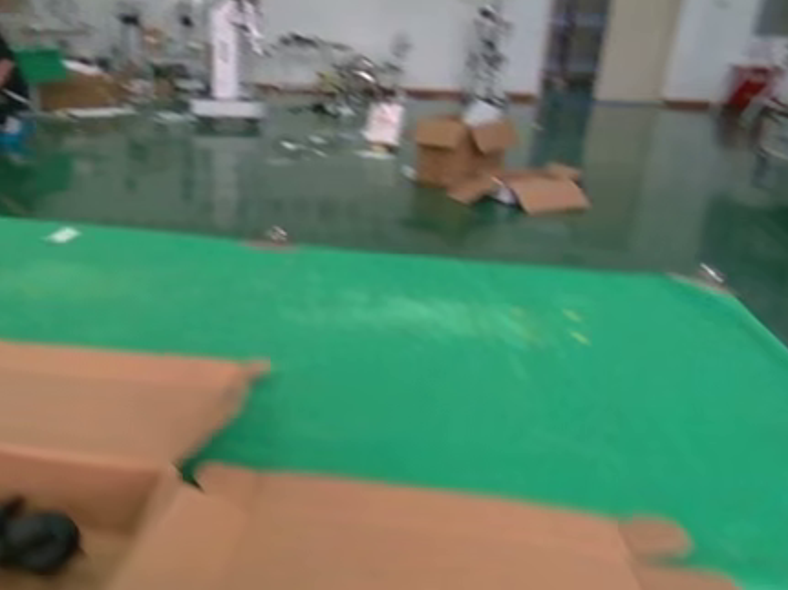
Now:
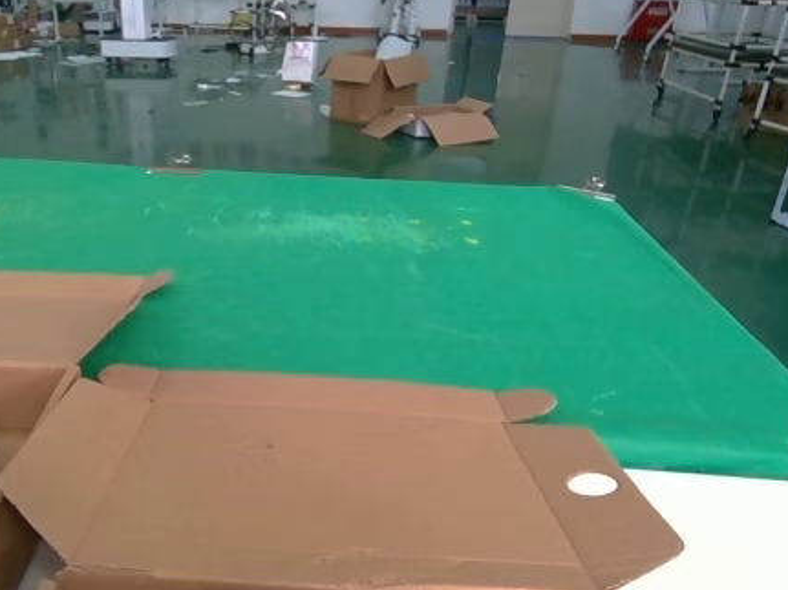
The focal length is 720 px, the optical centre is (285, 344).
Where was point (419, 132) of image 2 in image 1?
[505, 197]
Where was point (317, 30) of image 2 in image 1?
[401, 91]
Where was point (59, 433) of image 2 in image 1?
[159, 551]
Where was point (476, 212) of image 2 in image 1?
[581, 304]
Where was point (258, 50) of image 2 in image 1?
[344, 111]
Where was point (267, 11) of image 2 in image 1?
[353, 73]
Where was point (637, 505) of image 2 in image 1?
out of view
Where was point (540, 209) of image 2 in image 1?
[651, 302]
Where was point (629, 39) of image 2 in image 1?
[729, 106]
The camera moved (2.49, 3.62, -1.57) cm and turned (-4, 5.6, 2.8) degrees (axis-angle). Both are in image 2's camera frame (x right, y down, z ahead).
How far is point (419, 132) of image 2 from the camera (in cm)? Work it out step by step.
Match in image 1: (505, 197)
Lens distortion: small
Without the rotation = (505, 197) rotated by (4, -5.6, -2.8) degrees = (425, 139)
Shift in y = 139 - 132 = 7 px, too small to triangulate
Depth ≈ 343.2 cm
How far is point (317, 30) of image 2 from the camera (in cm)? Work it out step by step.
Match in image 1: (401, 91)
Lens distortion: small
Without the rotation = (401, 91) rotated by (4, -5.6, -2.8) degrees = (318, 32)
Shift in y = 32 - 30 = 2 px, too small to triangulate
Depth ≈ 615.1 cm
